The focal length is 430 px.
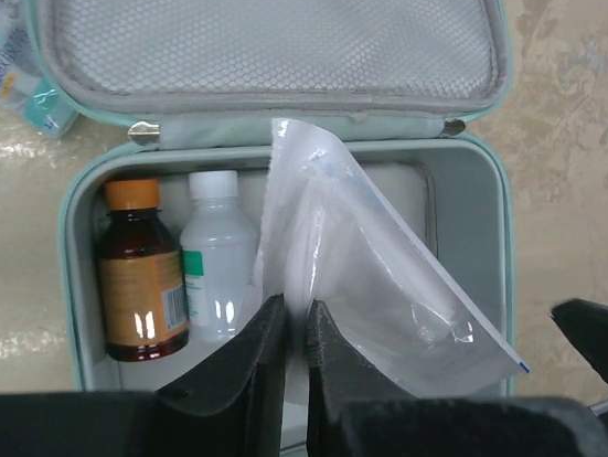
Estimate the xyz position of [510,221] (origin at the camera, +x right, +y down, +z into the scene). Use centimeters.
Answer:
(13.2, -0.5, 26.8)

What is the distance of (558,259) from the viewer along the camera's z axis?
1.286 feet

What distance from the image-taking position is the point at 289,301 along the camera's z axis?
13.6 centimetres

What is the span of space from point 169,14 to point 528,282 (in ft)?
1.161

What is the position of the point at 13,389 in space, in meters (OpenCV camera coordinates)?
(-0.175, 0.097, 0.262)

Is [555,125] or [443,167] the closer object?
[443,167]

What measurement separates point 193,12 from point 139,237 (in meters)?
0.118

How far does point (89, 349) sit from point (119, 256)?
0.050 m

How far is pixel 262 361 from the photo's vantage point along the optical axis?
0.293ft

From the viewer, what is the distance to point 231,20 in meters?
0.218

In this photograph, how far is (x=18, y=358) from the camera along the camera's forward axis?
0.859 ft

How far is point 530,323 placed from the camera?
1.271 ft

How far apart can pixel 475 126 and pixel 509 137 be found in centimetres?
3.8

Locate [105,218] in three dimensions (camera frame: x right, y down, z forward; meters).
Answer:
(-0.109, -0.006, 0.240)

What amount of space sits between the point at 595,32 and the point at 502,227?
256 mm

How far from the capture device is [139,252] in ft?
0.762

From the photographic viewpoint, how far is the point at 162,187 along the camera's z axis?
10.53 inches

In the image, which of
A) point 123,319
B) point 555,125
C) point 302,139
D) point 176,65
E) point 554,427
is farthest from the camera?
point 555,125

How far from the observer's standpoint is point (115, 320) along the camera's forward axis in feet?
0.767

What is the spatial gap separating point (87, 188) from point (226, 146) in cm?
6.6

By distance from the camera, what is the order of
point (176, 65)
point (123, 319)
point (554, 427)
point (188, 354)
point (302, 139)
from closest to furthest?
1. point (554, 427)
2. point (302, 139)
3. point (176, 65)
4. point (123, 319)
5. point (188, 354)

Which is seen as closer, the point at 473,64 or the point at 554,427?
the point at 554,427
